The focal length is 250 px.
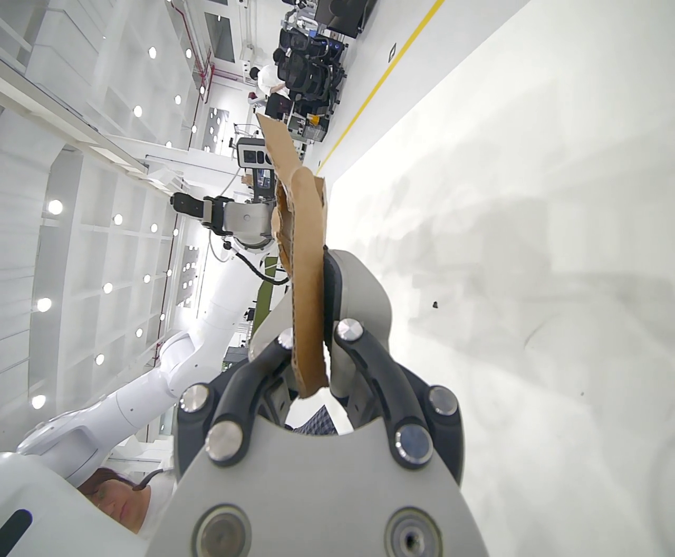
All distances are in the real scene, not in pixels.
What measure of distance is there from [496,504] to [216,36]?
26.223ft

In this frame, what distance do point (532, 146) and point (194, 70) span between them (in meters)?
7.891

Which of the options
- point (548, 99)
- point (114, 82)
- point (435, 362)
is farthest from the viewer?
point (114, 82)

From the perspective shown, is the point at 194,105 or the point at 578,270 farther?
the point at 194,105

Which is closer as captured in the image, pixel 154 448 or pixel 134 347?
pixel 154 448

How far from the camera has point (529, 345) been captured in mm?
173

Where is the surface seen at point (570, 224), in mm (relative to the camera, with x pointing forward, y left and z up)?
(157, -157, 25)

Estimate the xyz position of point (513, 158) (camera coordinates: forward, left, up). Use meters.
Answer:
(0.204, -0.152, 0.088)

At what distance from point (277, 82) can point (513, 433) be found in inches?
143.03

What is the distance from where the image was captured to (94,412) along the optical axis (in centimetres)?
42.5

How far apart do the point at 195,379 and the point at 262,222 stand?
344 mm

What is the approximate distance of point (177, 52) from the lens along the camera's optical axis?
514.5 cm

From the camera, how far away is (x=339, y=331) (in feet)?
0.280

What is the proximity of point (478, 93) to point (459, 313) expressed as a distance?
22.9 cm

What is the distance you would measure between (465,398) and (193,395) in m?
0.235

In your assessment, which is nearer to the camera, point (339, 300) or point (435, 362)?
point (339, 300)

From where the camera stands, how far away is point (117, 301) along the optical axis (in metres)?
4.827

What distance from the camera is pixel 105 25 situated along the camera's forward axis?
10.974 feet

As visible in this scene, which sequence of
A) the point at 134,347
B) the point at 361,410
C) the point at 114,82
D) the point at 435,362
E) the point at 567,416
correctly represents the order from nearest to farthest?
the point at 361,410 < the point at 567,416 < the point at 435,362 < the point at 114,82 < the point at 134,347

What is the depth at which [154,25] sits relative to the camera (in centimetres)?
433.9

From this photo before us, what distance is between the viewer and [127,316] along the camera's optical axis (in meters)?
5.131

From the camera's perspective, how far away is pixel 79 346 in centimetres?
394.2

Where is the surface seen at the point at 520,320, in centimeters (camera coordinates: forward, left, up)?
(18.2, -14.0, -4.4)
